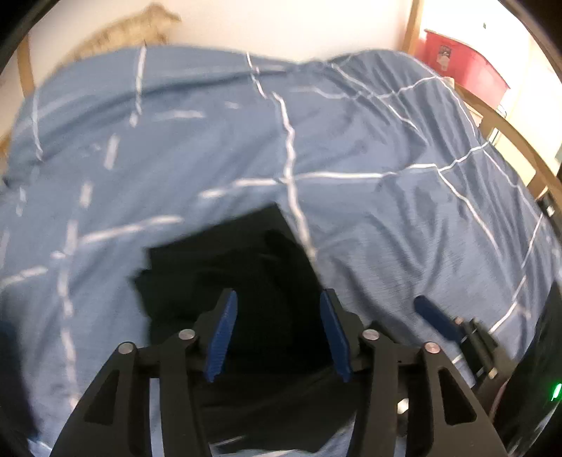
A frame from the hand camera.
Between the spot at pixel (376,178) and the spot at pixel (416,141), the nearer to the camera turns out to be the spot at pixel (376,178).
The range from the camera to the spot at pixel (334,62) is 0.620 metres.
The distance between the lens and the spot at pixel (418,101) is 0.440 metres.
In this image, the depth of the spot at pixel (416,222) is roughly 0.256 metres.
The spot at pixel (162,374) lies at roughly 0.053 metres from the camera.
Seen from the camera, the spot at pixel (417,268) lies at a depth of 0.220 metres.
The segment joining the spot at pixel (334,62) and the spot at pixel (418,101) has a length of 0.391 metres.
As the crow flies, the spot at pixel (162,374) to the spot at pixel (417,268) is 0.265 metres.
